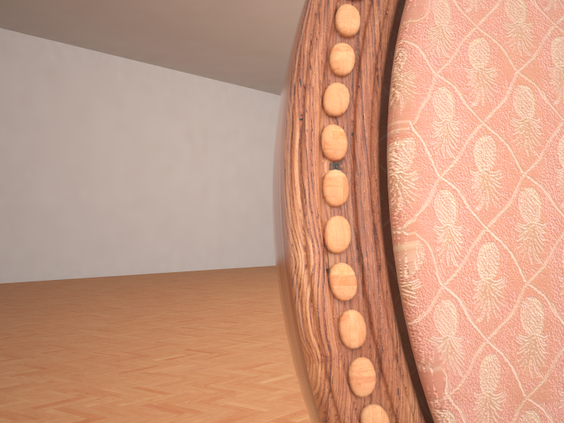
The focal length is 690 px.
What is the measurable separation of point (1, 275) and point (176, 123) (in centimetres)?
466

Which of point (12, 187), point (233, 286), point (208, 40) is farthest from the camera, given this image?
point (208, 40)

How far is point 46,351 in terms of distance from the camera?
4320mm

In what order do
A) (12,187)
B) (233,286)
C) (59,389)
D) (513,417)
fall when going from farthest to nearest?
(12,187)
(233,286)
(59,389)
(513,417)

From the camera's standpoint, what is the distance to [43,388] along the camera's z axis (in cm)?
328

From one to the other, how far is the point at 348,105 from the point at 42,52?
12.2 metres

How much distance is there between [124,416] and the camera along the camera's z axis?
2.75 meters

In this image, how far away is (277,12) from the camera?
1023cm

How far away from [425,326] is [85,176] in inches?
486

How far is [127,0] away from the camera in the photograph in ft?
31.7

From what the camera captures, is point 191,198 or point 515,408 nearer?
point 515,408

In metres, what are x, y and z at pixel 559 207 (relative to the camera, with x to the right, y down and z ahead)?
(0.08, 0.00, 0.21)

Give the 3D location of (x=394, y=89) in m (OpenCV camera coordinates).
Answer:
(0.03, -0.04, 0.21)

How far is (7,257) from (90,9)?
4.04 meters

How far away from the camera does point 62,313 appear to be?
6445 millimetres

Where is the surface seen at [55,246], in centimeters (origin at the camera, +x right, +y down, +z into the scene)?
(-378, 59, 1152)

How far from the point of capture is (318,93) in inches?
8.4

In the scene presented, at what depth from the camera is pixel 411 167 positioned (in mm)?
207

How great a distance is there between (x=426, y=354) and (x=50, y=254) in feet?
39.1

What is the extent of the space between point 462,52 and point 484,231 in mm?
56

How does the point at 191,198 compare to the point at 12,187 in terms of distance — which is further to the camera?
the point at 191,198

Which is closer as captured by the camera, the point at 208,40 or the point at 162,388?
the point at 162,388

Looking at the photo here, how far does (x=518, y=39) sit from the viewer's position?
0.71ft
